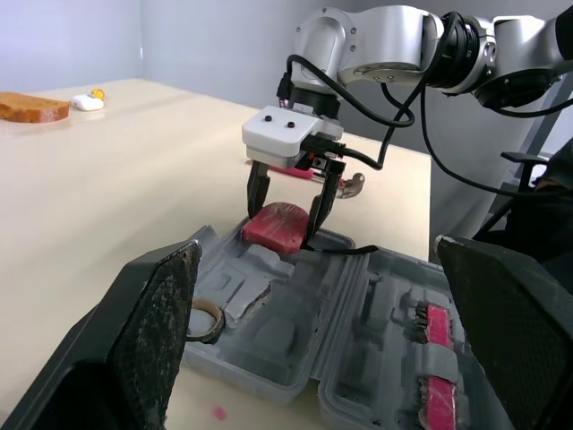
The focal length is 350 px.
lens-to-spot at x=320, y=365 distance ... 22.1 centimetres
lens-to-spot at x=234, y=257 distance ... 31.0 centimetres
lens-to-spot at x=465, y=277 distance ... 8.9 centimetres
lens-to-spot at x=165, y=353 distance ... 7.3 centimetres
